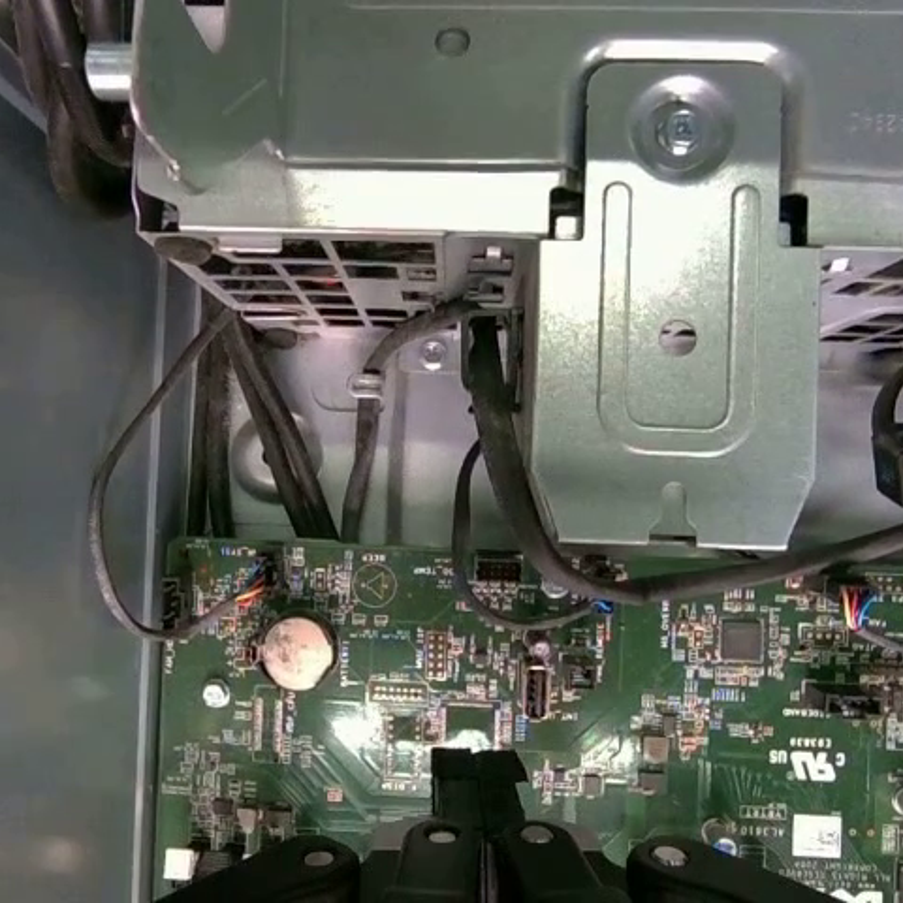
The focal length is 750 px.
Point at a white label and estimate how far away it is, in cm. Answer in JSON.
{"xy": [817, 832], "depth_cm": 20.3}
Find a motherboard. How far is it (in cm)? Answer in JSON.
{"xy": [732, 723], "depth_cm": 20.5}
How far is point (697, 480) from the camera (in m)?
0.126
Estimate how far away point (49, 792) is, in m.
0.160
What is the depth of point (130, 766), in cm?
20.2
